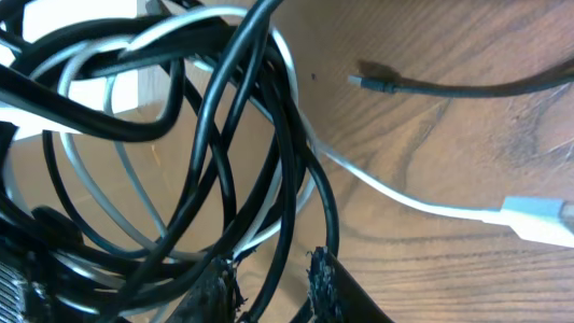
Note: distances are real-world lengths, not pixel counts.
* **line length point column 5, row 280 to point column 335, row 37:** 24.6 cm
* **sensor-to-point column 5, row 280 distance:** 10.0 cm
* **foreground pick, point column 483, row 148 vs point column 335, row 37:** Point column 483, row 148
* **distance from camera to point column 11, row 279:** 10.0 cm
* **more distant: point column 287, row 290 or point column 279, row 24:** Point column 287, row 290
